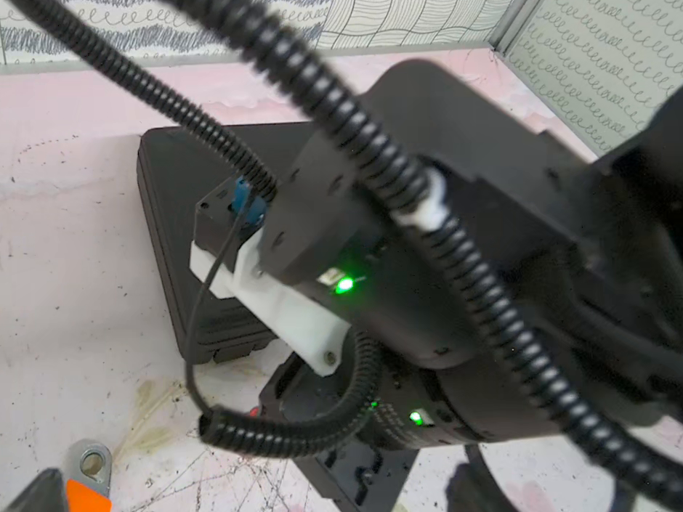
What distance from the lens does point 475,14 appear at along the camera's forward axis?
851 mm

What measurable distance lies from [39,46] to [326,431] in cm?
52.5

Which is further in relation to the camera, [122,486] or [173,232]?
[173,232]

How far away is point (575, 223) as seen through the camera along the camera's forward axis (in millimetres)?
124

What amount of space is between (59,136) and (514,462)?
47.7 centimetres

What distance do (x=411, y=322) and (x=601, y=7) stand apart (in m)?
0.859

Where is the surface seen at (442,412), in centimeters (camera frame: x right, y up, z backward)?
(3.4, -5.1, -18.7)

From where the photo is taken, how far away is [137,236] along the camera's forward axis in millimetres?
403

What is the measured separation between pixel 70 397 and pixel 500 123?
12.42 inches

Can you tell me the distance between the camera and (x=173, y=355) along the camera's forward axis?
0.360 metres

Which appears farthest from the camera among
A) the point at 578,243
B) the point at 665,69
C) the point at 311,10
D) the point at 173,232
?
the point at 665,69

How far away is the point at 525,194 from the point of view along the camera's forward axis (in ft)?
0.377

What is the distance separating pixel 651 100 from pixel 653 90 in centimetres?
1.4

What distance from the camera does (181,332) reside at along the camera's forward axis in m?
0.336

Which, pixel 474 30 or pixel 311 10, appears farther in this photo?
pixel 474 30

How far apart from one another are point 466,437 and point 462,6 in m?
0.780

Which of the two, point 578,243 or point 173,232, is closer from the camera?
point 578,243

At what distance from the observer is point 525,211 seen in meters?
0.114

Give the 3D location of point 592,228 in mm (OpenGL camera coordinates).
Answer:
(59, 7, -130)

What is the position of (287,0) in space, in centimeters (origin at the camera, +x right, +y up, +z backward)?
(-7.2, 31.2, -61.2)

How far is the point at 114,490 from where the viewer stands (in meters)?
0.299

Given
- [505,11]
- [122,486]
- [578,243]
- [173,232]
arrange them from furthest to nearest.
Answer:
[505,11], [173,232], [122,486], [578,243]

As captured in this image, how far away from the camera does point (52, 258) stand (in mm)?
361
